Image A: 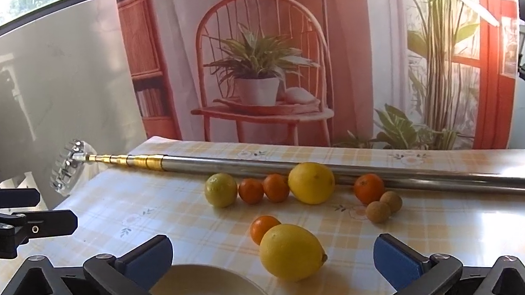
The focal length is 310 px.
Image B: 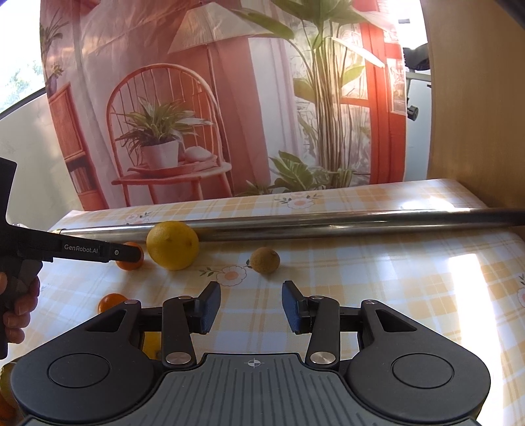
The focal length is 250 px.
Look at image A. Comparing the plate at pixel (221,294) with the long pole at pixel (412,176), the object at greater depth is the long pole.
